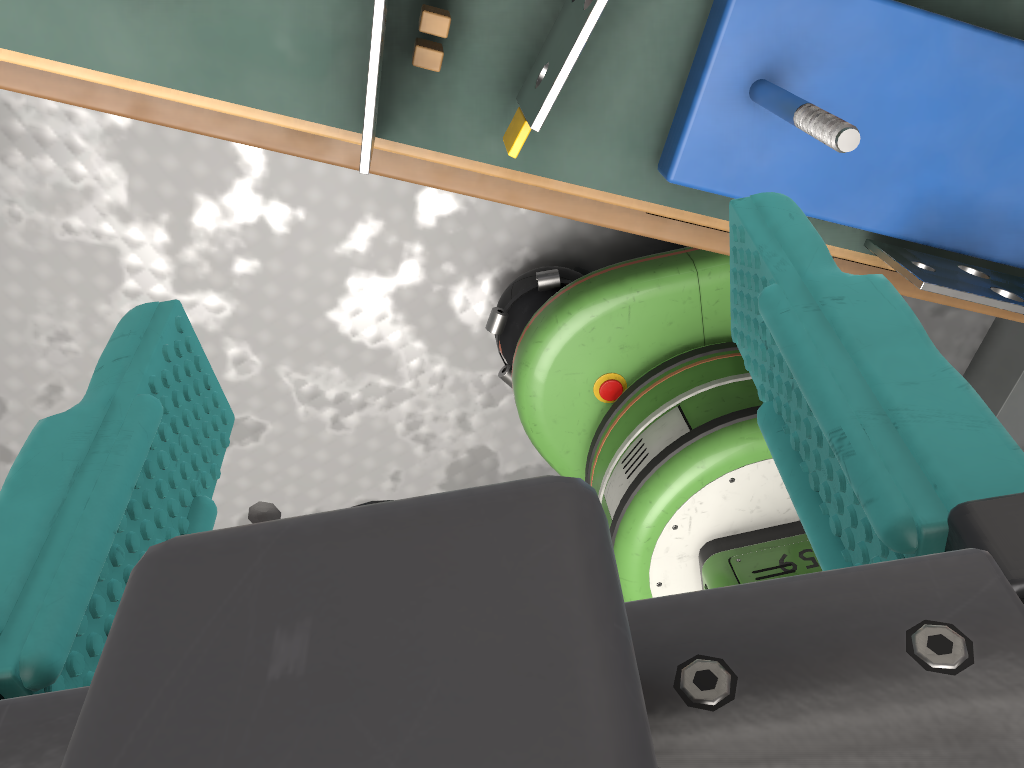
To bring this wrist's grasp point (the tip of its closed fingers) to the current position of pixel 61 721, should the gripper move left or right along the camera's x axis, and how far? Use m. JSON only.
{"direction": "left", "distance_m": 0.030}

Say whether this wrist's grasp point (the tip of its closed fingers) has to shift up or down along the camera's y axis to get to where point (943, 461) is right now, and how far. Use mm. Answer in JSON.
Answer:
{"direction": "down", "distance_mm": 21}

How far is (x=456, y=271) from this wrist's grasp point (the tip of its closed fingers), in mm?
1249

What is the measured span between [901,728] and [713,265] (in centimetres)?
113.4

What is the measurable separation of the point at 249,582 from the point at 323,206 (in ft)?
4.351

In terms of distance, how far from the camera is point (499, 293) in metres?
1.418

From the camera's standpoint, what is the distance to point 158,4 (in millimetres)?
362

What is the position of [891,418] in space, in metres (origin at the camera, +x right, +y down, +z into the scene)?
(0.043, 0.004, 0.100)

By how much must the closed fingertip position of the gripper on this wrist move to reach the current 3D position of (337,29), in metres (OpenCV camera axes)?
(-0.066, -0.139, 0.215)

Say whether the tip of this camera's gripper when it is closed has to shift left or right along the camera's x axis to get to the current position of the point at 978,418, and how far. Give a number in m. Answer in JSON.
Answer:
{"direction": "right", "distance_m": 0.060}

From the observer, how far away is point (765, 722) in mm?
64

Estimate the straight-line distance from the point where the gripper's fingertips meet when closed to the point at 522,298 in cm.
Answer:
112.9

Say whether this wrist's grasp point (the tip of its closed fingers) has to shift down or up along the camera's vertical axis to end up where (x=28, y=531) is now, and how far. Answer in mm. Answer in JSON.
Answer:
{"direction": "down", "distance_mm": 31}

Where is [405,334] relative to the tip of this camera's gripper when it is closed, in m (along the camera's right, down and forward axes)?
(-0.167, -0.069, 1.280)

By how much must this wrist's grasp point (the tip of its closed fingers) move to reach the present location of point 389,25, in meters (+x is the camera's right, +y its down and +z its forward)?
(-0.044, -0.141, 0.217)

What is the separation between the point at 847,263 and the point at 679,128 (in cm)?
13.6

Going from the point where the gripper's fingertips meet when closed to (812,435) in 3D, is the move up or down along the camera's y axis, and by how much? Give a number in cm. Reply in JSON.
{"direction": "down", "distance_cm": 1.9}

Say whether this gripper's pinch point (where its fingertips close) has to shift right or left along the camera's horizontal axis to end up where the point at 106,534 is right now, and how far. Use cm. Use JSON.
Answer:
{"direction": "left", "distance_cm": 4.3}

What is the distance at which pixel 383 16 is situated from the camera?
12.56 inches

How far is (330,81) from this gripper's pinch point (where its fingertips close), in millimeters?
265
